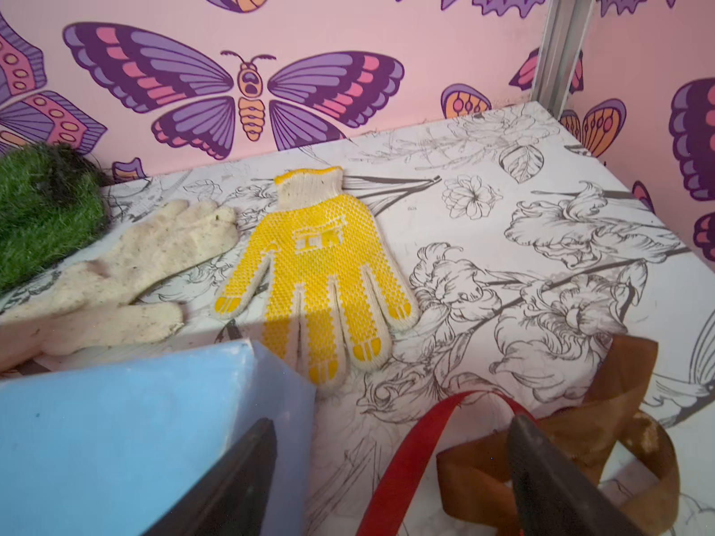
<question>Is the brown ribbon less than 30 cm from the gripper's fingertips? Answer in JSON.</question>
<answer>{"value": true}</answer>
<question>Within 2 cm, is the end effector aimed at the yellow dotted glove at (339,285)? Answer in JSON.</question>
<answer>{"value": false}</answer>
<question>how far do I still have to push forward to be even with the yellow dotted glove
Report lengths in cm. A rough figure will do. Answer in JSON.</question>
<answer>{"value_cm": 15}</answer>
